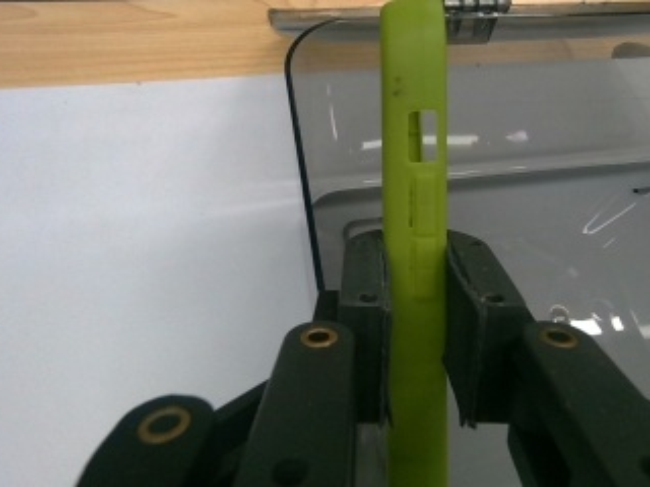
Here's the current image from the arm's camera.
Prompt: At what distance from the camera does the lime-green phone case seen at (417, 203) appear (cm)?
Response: 9.4 cm

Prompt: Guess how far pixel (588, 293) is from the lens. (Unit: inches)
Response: 8.0 in

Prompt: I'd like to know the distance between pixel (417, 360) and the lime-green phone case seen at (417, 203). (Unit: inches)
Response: 1.4 in

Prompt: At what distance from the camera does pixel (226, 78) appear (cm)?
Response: 25.8 cm

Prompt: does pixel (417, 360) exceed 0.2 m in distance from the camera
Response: no

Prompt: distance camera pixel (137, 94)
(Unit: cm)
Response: 25.1 cm

